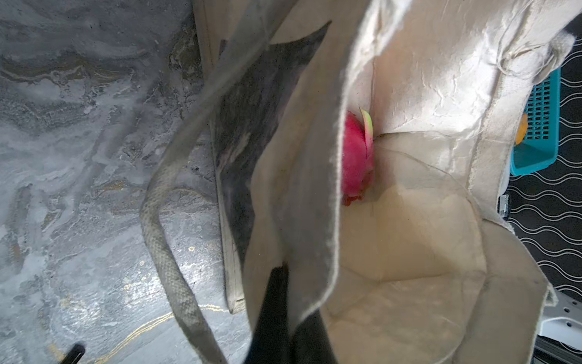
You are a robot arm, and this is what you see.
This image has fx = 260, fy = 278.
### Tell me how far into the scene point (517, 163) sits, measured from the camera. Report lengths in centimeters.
Estimated at 50.2 centimeters.

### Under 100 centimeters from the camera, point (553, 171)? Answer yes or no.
yes

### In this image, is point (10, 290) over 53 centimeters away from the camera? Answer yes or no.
no

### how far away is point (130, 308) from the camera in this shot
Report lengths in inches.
10.4 inches.

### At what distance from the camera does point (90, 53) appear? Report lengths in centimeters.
22.4 centimeters, roughly.

